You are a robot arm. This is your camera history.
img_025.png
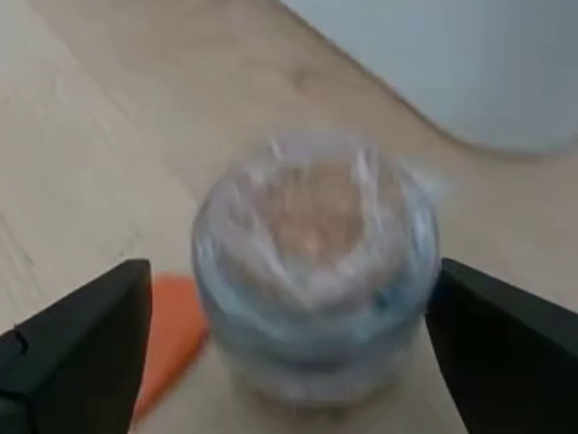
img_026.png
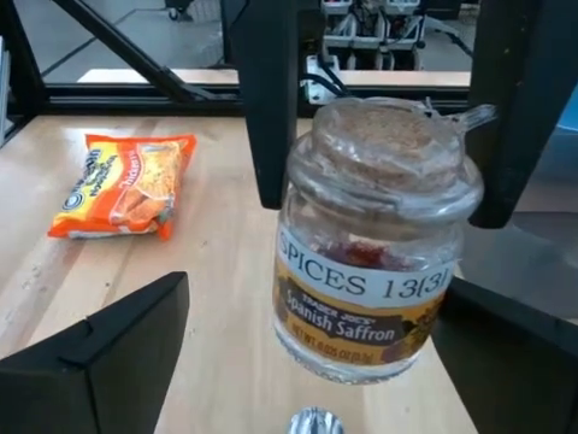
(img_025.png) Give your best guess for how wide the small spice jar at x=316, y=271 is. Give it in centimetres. Close to 3.8 centimeters.
